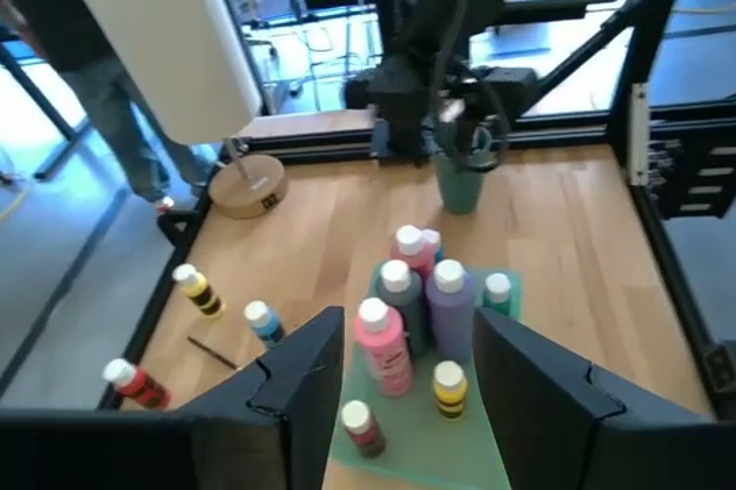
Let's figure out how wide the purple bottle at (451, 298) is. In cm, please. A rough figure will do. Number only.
4
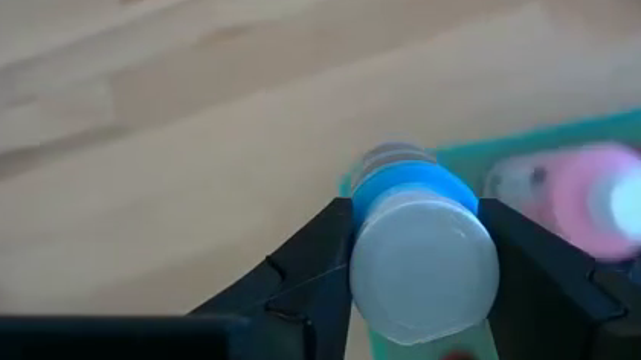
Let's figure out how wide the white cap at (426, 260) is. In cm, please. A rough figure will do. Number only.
3
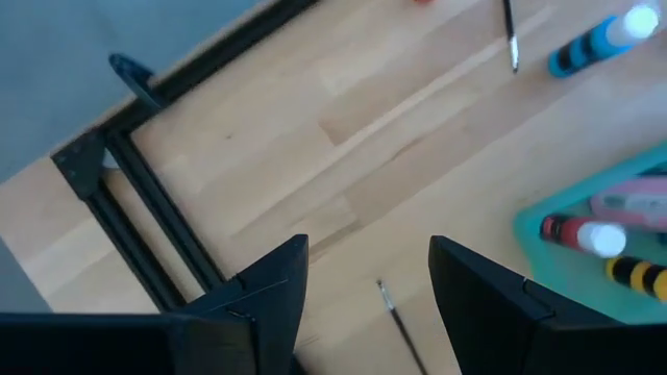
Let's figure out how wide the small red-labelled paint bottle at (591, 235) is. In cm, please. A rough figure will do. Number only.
3
